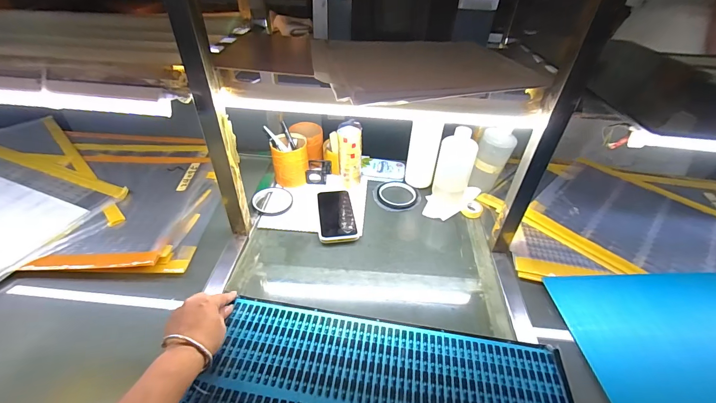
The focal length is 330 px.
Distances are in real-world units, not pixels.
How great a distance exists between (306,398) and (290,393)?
0.072 ft

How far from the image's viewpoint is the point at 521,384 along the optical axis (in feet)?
1.48

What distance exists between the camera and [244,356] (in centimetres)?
46.8

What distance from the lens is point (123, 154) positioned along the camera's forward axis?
0.83 meters

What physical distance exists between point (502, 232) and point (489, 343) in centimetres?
20.5

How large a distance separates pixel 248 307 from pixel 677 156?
4.945 ft

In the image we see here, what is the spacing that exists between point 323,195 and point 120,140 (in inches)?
23.86

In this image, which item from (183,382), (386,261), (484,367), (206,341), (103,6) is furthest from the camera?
(103,6)

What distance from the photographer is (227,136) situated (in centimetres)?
52.2

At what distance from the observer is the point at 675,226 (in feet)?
2.30

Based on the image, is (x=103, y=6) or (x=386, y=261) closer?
(x=386, y=261)

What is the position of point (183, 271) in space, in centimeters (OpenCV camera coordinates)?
(-30.5, 12.3, 57.4)

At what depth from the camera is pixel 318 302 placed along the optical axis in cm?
53.9

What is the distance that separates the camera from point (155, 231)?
623 millimetres

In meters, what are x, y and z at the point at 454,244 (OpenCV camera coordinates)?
(0.192, 0.085, 0.652)

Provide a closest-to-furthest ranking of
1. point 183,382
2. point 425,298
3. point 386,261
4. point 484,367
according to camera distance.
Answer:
point 183,382 < point 484,367 < point 425,298 < point 386,261

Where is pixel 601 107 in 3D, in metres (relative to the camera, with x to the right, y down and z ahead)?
(0.305, -0.118, 0.410)

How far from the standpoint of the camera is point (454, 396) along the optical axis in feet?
1.43

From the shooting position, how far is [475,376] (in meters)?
0.46

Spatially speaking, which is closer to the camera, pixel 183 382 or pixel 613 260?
pixel 183 382

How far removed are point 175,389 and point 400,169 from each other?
60.7cm

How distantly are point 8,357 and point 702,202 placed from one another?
54.84 inches
